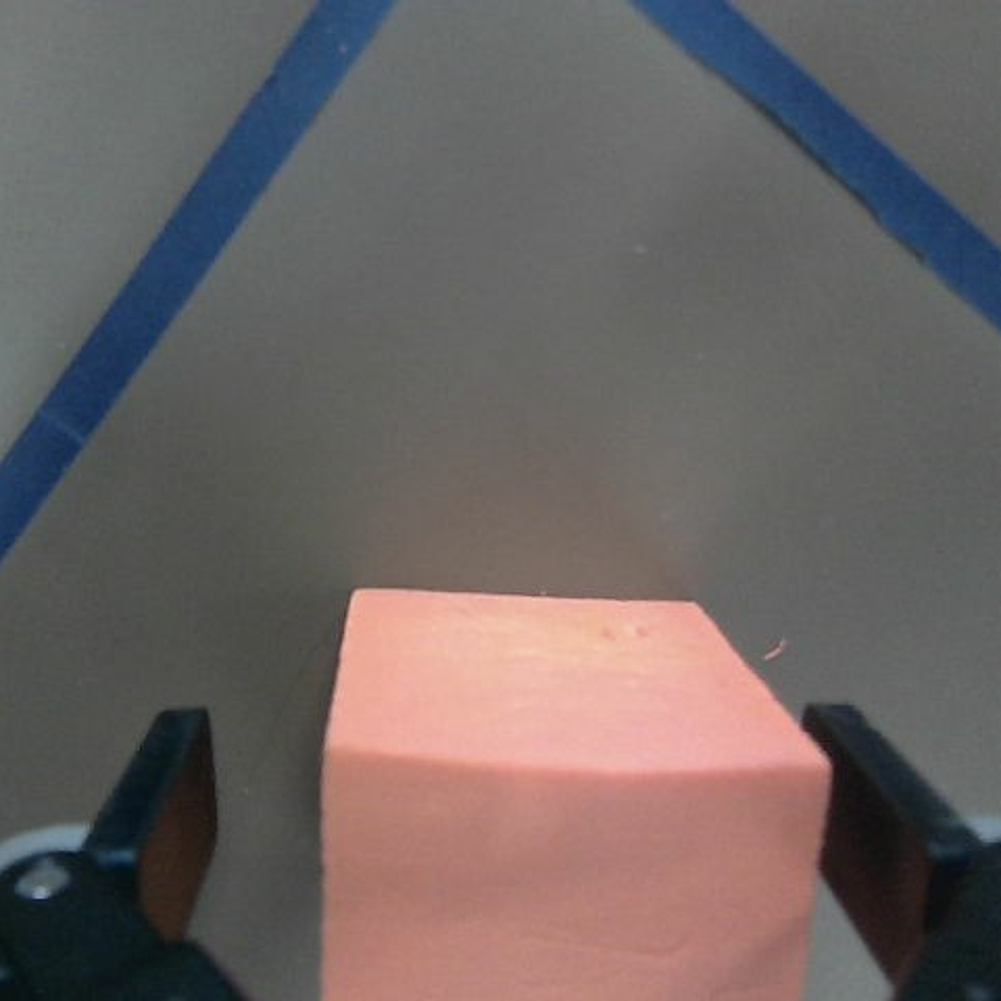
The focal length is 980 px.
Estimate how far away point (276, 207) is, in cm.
16.3
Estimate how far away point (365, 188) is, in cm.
16.2
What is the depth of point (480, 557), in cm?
17.6
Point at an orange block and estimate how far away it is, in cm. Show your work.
Position in the image: (574, 803)
Opposite edges: (324, 795), (826, 795)
Span in pixels = 826 - 324 = 502 px
Physical span ~ 6.2 cm
Depth = focal length * physical span / span in pixels = 980 * 6.2 / 502 = 12.1 cm
